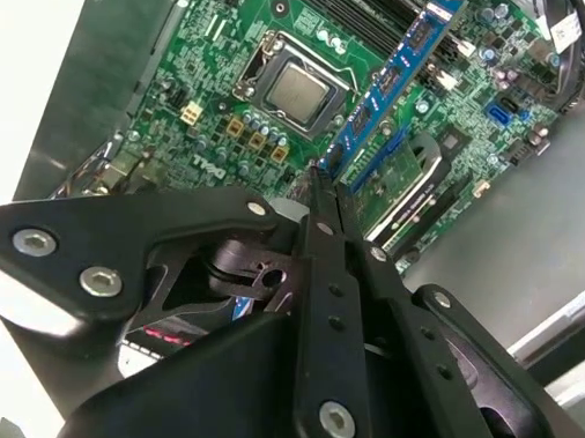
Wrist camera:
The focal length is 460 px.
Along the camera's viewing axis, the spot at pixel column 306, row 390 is 6.8 cm out.
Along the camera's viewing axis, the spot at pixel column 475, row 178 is 33.6 cm out.
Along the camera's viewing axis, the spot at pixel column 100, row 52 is 20.6 cm out.
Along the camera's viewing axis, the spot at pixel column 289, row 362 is 7.8 cm out.
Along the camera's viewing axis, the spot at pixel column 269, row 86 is 30.5 cm out.
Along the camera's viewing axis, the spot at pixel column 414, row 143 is 29.7 cm out.
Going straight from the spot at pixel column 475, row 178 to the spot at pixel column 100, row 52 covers 26.0 cm.
